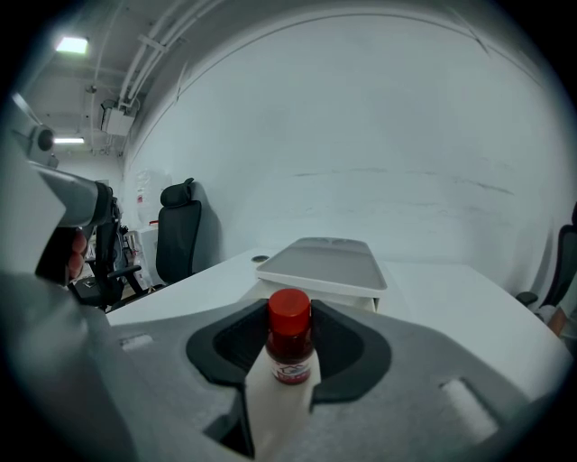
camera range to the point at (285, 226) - 566 mm
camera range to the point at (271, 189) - 560 mm
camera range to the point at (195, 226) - 653 mm
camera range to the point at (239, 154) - 596 mm
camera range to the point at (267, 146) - 534 mm
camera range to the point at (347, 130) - 406 mm
